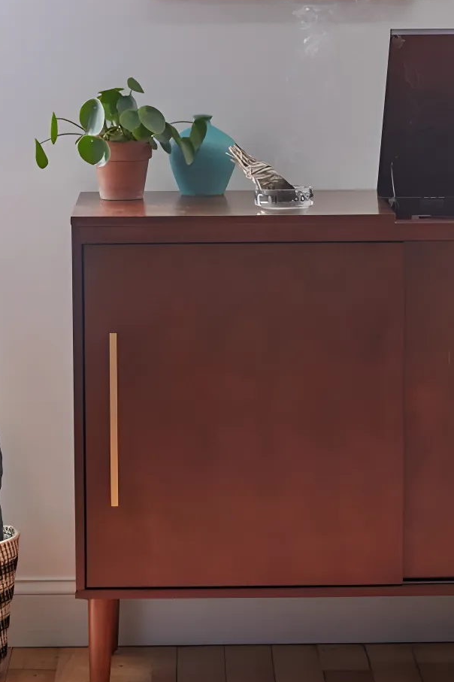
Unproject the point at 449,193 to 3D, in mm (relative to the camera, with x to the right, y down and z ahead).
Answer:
(458, -303, 2596)

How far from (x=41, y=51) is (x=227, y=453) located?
3.14 ft

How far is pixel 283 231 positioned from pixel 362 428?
0.40 metres

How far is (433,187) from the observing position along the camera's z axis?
258 cm

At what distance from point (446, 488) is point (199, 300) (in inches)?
23.1

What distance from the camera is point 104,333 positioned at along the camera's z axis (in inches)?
91.9

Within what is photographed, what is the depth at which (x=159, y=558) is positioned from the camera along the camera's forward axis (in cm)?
241

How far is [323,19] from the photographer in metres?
2.66

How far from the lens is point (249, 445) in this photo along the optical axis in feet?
7.77

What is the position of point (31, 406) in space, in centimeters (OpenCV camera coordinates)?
(-42, 14, 279)

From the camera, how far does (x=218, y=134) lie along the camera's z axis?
2524mm

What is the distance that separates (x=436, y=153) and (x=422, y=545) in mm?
768

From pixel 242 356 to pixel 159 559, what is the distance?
0.41m

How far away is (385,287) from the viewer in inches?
91.5

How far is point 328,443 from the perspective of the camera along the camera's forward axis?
2.37 metres

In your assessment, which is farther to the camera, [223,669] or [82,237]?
[223,669]

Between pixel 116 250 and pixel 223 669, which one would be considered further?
pixel 223 669

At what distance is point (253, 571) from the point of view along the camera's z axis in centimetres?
242

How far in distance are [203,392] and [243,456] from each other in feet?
0.45

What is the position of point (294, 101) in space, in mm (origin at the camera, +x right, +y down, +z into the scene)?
(144, -514, 2691)

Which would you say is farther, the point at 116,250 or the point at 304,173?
the point at 304,173
